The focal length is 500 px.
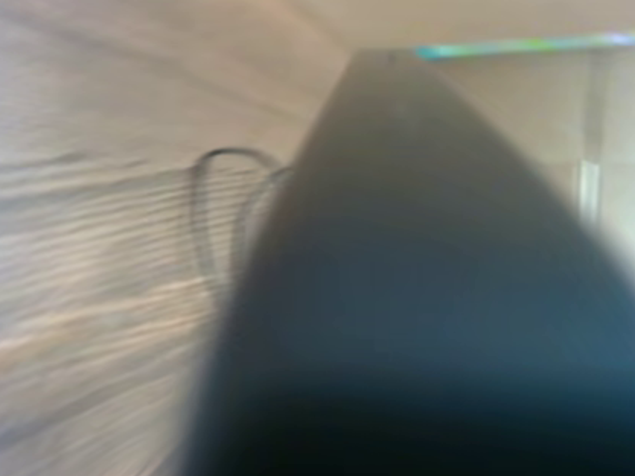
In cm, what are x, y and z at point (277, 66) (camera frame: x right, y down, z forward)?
(-5.3, -23.4, 68.2)

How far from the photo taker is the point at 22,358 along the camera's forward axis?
35.1 cm

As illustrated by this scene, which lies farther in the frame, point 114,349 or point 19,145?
point 114,349

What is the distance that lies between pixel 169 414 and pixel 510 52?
872mm

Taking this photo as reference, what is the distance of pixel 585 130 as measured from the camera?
90.1 cm

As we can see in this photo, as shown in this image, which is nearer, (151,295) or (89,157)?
(89,157)

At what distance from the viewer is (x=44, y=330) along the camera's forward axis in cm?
36.6

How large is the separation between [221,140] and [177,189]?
96 mm

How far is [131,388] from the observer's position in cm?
44.7

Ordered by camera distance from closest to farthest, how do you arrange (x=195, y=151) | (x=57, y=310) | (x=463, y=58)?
(x=57, y=310), (x=195, y=151), (x=463, y=58)

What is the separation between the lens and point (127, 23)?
43.2 cm

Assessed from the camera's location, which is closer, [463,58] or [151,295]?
[151,295]

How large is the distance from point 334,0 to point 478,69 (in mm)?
371

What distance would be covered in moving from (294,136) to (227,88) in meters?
0.182

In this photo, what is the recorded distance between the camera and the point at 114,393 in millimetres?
428

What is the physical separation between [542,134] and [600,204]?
0.172 metres

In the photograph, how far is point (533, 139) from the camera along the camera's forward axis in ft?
3.087

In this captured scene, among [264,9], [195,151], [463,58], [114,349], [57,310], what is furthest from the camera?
[463,58]

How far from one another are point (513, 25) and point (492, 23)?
0.133 ft

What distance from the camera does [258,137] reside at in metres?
0.639

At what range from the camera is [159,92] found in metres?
0.469

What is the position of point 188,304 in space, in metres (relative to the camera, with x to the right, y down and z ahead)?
(-0.132, 0.069, 0.517)

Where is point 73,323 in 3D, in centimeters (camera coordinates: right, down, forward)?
(-18.7, 6.6, 38.9)
